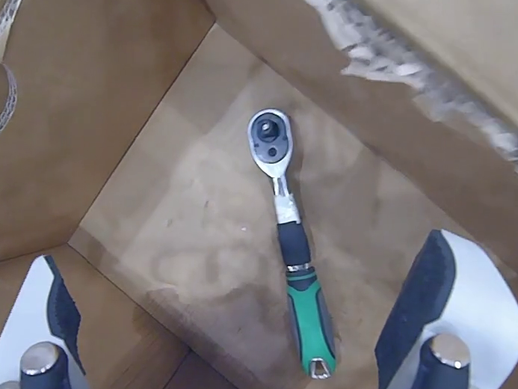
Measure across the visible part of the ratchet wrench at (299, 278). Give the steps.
Physical size ≈ 19.7 cm
Opposite edges: (265, 110), (320, 379)
Size in pixels = √((320 - 265)² + (379 - 110)²) = 275 px
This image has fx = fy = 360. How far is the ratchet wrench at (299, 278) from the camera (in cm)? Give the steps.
Depth = focal length × physical size / size in pixels = 360 × 19.7 / 275 = 25.8 cm
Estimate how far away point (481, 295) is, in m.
0.081
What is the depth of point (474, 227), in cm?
22.2
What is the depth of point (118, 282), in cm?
30.2
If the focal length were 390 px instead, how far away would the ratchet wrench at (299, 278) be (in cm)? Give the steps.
Depth = focal length × physical size / size in pixels = 390 × 19.7 / 275 = 27.9 cm
